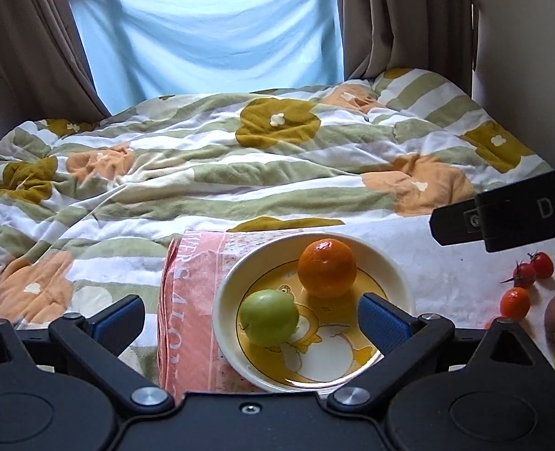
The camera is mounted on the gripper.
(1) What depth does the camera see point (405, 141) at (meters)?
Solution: Looks like 0.895 meters.
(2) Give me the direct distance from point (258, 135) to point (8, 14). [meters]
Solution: Close to 1.231 meters.
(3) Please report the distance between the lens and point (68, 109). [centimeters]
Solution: That's 128.2 centimeters.
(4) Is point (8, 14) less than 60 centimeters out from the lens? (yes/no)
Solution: no
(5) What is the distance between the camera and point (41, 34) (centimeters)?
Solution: Depth: 99.7 centimeters.
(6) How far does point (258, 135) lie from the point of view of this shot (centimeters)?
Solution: 100.1 centimeters, roughly.
